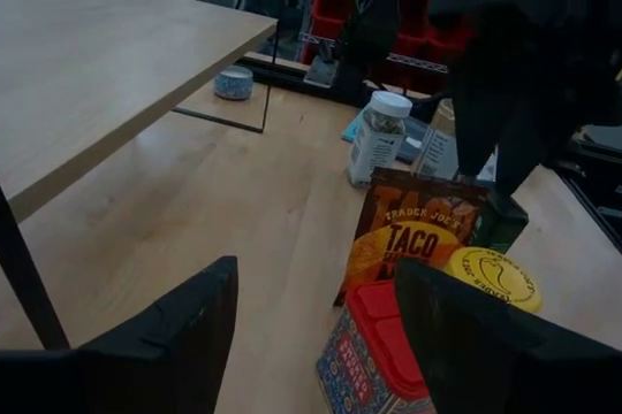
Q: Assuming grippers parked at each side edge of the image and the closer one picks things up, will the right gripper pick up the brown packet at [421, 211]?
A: yes
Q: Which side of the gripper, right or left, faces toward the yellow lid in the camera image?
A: right
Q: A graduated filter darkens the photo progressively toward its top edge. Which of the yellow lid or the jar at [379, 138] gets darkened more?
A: the jar
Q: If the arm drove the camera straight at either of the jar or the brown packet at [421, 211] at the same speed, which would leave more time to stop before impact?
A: the jar
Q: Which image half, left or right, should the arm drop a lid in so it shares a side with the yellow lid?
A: right
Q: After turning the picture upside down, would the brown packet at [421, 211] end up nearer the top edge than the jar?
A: yes
